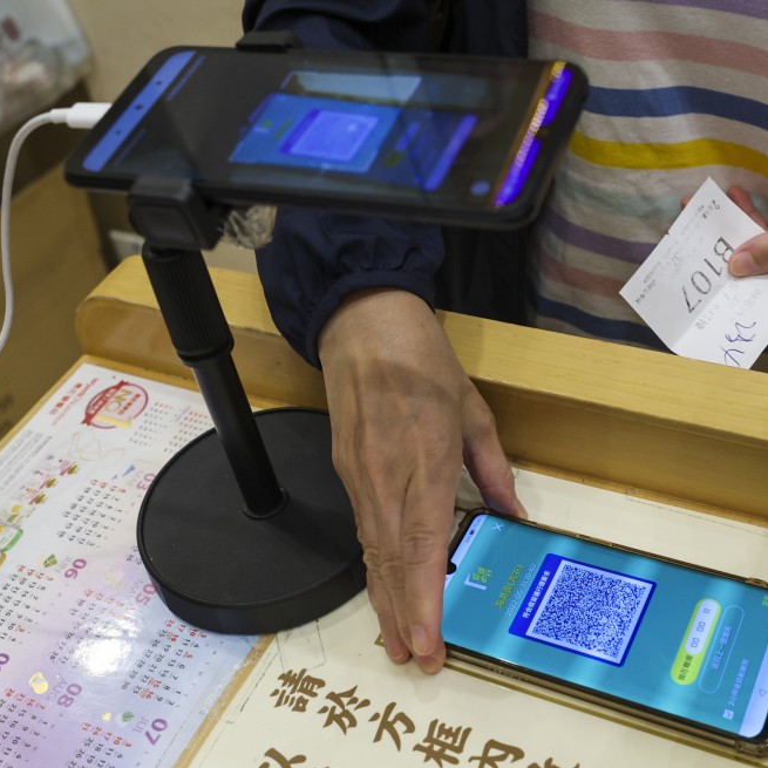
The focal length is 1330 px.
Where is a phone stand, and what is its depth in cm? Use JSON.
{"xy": [232, 466], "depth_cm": 51.7}
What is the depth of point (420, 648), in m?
0.486
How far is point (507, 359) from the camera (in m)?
0.562
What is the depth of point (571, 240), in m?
0.680
